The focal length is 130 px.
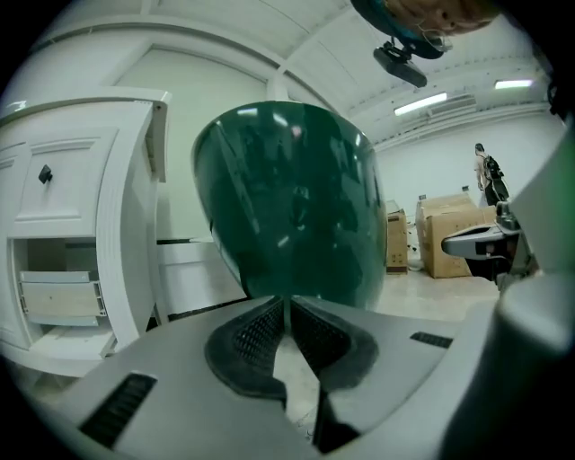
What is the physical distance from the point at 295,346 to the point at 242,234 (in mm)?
485

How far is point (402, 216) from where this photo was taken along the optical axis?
3.278ft

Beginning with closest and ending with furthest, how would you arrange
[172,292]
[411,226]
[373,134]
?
1. [172,292]
2. [411,226]
3. [373,134]

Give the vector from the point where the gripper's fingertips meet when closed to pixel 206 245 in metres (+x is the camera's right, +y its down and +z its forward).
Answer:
(-0.444, 0.034, 0.547)

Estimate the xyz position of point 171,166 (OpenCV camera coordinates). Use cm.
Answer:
(-72.1, -38.6, 64.1)

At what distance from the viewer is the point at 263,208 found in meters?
0.256

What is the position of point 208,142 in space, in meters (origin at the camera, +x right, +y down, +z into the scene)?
(-0.175, -0.192, 0.245)

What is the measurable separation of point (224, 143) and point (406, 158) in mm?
4216

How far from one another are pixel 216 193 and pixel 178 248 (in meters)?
0.513

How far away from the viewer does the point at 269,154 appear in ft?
0.733

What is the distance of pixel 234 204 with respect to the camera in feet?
0.879

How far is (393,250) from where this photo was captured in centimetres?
104.4

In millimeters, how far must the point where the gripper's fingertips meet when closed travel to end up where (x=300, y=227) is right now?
153

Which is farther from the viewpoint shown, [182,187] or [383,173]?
[383,173]

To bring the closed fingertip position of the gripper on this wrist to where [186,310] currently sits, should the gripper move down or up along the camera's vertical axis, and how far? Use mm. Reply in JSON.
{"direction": "down", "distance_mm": 363}

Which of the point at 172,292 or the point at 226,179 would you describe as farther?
the point at 172,292

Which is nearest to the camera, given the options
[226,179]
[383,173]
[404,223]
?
[226,179]

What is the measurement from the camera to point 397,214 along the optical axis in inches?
40.48

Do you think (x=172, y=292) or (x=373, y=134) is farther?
(x=373, y=134)

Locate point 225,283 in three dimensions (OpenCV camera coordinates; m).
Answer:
(-0.350, 0.304, 0.695)

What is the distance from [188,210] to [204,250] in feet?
0.926

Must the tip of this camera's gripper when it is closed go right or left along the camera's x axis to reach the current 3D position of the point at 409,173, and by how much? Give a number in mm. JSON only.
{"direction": "right", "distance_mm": 2967}

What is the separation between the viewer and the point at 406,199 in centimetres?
266.3

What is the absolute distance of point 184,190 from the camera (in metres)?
0.700

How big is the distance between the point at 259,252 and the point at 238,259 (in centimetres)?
7.1

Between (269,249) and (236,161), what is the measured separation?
18.7 centimetres

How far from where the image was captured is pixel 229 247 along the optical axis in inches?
12.28
